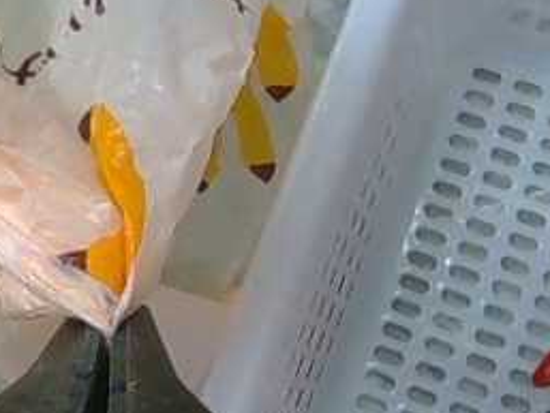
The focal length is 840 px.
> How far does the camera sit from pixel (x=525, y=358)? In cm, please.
32.4 cm
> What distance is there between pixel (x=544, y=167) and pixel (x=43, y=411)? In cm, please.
27.8 cm
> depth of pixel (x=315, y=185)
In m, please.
0.231 m
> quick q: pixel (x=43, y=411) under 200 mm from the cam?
yep
